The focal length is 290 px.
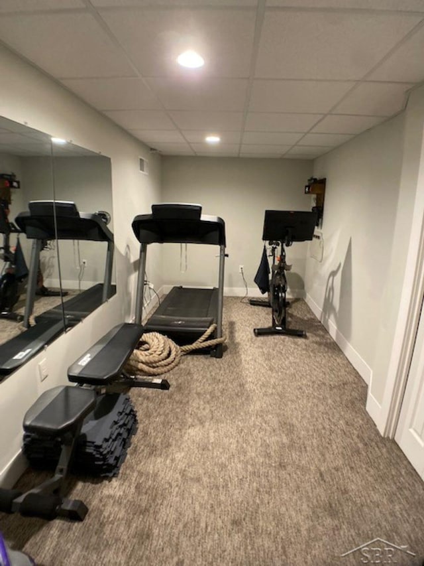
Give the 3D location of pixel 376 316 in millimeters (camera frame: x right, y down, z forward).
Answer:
(1419, 291, 2467)

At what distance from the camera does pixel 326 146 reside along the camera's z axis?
11.5 ft

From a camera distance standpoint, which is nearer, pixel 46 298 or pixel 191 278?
pixel 46 298

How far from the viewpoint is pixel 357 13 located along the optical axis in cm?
111

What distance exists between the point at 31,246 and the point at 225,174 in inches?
140

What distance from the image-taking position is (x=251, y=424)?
209 centimetres

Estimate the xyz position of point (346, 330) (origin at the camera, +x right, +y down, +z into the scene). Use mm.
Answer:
(1461, 520, 3117)

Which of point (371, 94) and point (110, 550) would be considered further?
point (371, 94)

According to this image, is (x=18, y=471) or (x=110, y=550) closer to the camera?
(x=110, y=550)

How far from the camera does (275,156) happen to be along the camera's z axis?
4426mm

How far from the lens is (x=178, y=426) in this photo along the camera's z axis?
2.06 m

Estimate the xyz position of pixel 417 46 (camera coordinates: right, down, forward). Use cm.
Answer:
(93, -108, 130)

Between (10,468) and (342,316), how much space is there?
3.14 meters

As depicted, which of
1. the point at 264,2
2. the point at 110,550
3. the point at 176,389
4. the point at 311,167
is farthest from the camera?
the point at 311,167

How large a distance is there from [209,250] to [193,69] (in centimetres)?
342

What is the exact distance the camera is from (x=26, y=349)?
173cm

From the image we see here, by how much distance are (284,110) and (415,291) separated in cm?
164

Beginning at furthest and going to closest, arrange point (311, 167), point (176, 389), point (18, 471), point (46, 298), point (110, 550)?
point (311, 167) → point (176, 389) → point (46, 298) → point (18, 471) → point (110, 550)

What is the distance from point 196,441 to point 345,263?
2412mm

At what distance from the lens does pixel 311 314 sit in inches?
168

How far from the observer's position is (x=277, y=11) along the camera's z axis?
3.64 feet

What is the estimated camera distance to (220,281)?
321 cm

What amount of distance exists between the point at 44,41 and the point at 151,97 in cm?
81
